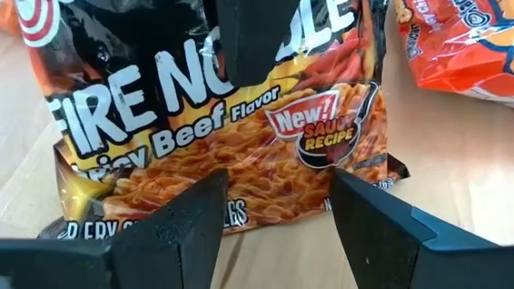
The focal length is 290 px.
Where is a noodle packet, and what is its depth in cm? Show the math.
Pixel: (159, 124)
Endpoints: (48, 100), (380, 87)
Span in pixels = √((380 − 48)² + (100 − 87)²) = 332 px
Real span ≈ 10.0 cm
Distance = focal length × real span ÷ span in pixels = 290 × 10.0 ÷ 332 = 8.7 cm
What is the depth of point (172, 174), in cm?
9.5
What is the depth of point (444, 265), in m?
0.050
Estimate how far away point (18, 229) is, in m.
0.109
